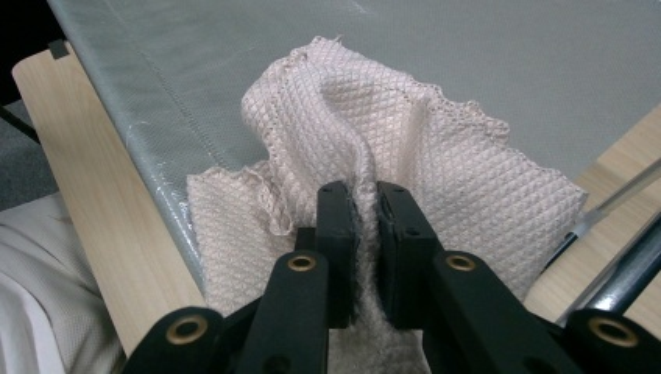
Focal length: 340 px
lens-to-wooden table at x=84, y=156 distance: 38 centimeters.
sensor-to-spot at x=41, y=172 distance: 116 centimeters.
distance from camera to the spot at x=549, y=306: 27 centimeters.
